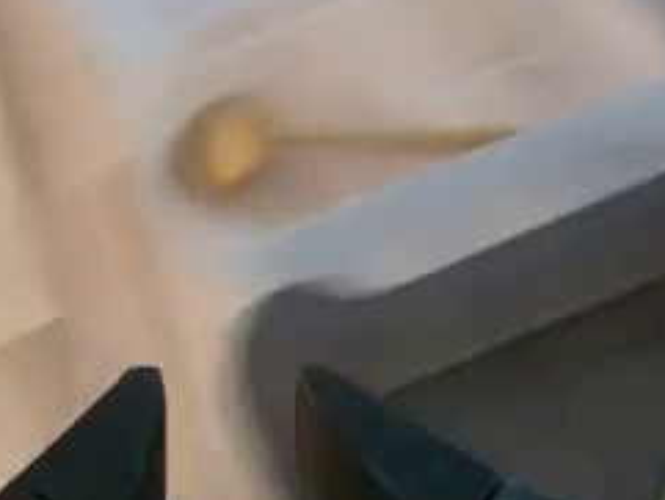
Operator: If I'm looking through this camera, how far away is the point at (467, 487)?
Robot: Roughly 7.8 cm.
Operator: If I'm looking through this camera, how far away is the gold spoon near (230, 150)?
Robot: Roughly 32.0 cm.
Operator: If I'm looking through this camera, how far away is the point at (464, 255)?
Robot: Roughly 23.8 cm.
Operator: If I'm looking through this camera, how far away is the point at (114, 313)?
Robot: Roughly 29.7 cm.
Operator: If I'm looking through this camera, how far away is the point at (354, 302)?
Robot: Roughly 22.3 cm.
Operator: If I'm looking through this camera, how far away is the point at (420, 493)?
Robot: Roughly 7.6 cm.
